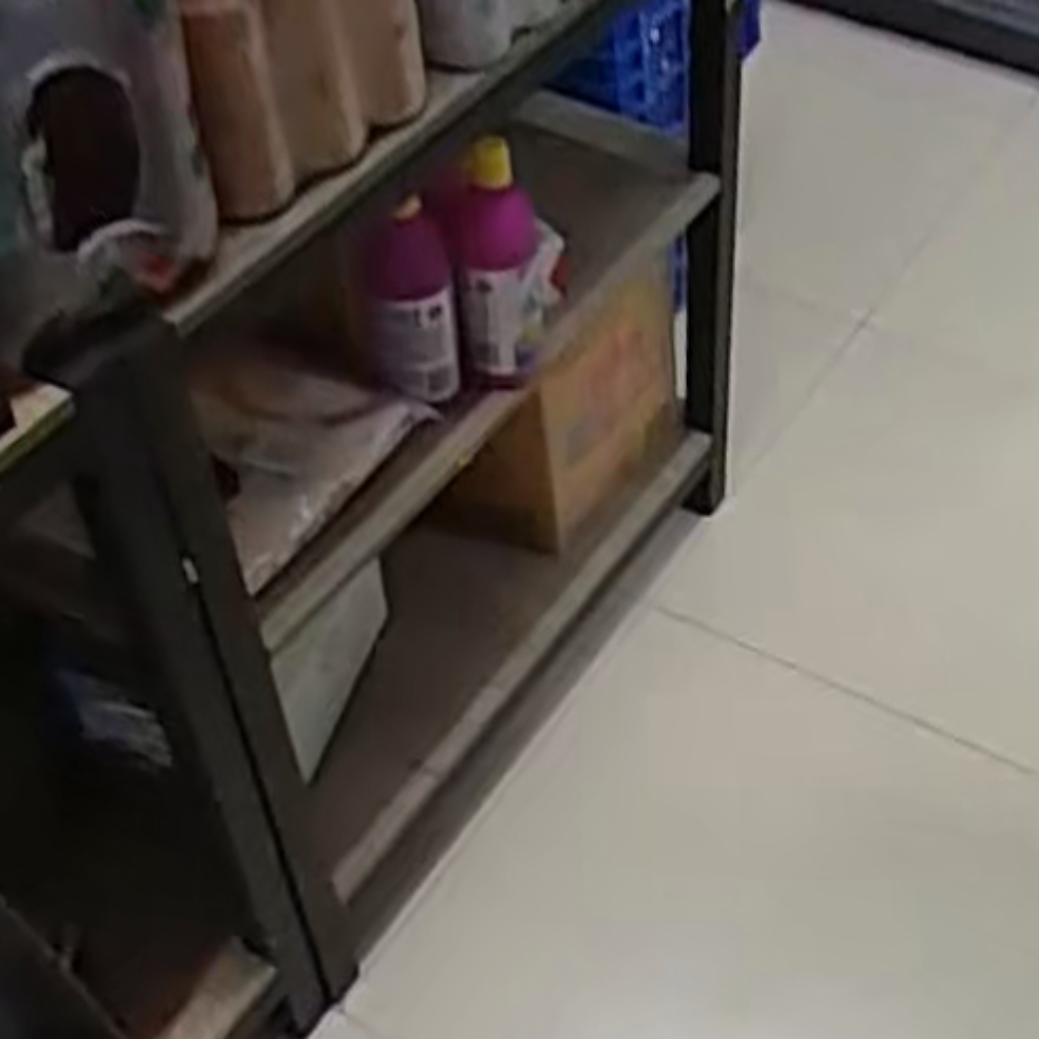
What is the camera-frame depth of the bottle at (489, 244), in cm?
128.8
